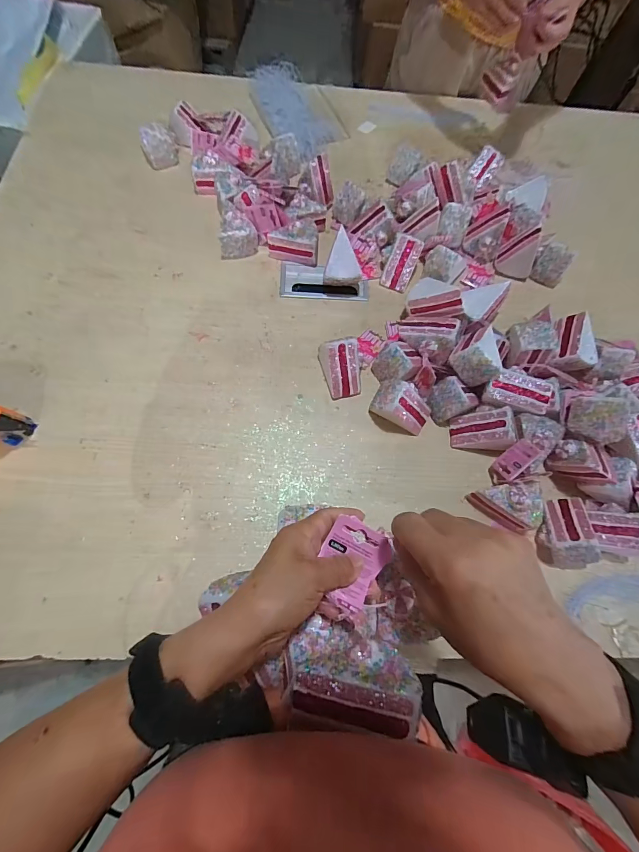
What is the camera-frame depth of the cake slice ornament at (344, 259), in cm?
61.2
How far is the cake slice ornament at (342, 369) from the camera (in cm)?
55.2
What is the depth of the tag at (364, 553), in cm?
28.6
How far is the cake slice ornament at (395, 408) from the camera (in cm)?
53.6
